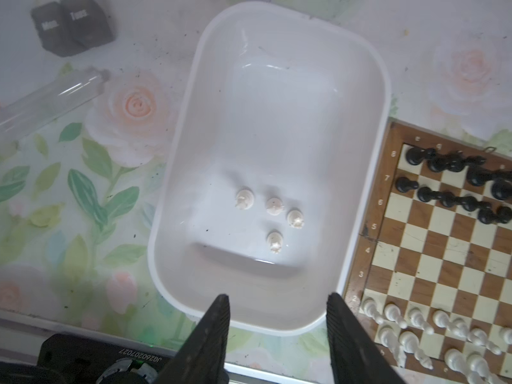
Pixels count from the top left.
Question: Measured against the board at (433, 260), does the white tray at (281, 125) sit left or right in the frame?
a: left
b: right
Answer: a

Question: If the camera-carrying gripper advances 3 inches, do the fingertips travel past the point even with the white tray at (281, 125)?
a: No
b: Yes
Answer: a

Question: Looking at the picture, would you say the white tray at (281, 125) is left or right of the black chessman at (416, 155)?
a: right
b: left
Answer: b

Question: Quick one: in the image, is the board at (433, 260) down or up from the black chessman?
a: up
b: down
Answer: b

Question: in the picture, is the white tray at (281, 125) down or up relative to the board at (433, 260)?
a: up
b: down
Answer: a

